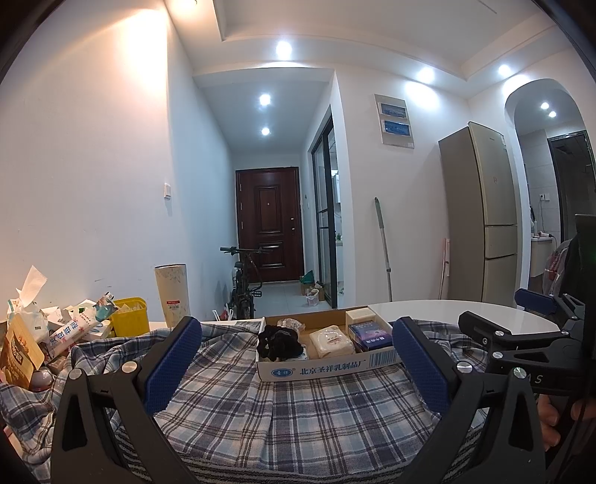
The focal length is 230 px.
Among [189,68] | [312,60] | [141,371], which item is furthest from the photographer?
[312,60]

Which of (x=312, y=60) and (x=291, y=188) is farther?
(x=291, y=188)

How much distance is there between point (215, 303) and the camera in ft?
7.567

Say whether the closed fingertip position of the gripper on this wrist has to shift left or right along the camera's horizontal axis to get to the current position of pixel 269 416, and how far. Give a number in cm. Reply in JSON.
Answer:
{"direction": "left", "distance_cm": 3.4}

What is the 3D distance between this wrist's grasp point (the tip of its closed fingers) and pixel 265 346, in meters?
0.238

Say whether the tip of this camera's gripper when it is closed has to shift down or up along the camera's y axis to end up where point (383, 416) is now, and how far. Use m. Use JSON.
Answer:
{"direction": "down", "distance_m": 0.166}

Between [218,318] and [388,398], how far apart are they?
1.481 meters

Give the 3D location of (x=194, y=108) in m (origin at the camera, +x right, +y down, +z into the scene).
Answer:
(-0.923, -1.275, 1.607)

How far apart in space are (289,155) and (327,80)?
2493 millimetres

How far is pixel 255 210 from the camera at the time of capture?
421.5 cm

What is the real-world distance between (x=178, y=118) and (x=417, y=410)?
1.889 meters

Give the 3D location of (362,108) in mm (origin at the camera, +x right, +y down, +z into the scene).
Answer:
(536, -1183, 1582)

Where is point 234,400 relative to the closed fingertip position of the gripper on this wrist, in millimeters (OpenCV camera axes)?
(-88, 173, 130)

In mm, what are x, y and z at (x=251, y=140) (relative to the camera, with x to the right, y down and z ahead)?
(-747, -1788, 3326)

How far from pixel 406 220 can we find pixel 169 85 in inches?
79.23

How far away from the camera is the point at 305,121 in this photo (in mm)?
2742

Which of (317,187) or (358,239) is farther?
(317,187)

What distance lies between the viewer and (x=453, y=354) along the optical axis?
0.289 metres

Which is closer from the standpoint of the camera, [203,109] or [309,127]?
[203,109]

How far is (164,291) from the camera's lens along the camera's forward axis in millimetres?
463

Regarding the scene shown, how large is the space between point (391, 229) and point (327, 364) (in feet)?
5.099

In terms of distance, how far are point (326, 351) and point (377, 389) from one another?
9.9 cm

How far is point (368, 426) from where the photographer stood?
7.84 inches

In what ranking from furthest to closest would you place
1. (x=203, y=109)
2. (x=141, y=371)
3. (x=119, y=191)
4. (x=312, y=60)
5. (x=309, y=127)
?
(x=309, y=127) > (x=203, y=109) > (x=312, y=60) > (x=119, y=191) > (x=141, y=371)

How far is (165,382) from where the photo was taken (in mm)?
70

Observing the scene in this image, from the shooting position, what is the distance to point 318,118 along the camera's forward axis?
2352mm

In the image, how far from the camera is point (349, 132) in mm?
1589
